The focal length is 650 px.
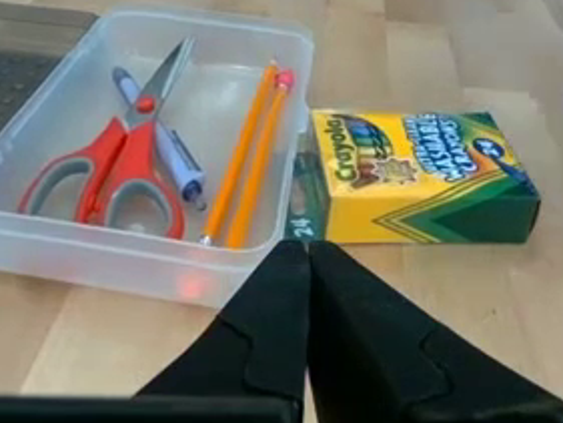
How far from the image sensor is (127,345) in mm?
249

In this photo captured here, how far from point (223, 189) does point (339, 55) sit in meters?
0.20

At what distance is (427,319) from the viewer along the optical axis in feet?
0.25

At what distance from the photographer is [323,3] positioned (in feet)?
1.76

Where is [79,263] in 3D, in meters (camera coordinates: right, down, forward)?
(-0.081, 0.021, 0.257)

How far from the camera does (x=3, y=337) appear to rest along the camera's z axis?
0.25 m

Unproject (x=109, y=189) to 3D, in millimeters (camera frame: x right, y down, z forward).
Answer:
(-81, -11, 302)

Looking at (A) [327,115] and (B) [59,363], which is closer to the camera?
(B) [59,363]

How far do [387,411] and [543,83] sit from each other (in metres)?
0.43

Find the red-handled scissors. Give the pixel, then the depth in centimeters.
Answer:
(109, 165), 31.3 centimeters

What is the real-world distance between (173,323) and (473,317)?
0.12 metres

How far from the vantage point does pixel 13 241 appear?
0.25 meters

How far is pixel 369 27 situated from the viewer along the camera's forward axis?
1.651 ft

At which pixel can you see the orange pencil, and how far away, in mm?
(257, 171), 323 mm

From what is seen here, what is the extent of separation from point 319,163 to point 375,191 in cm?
3.4

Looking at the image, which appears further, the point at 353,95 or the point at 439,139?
the point at 353,95

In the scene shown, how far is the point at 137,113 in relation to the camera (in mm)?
347

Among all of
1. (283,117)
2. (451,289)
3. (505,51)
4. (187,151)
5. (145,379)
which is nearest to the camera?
(145,379)

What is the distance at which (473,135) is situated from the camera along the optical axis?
13.23 inches

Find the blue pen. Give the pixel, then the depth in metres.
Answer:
[175,163], 0.316 metres
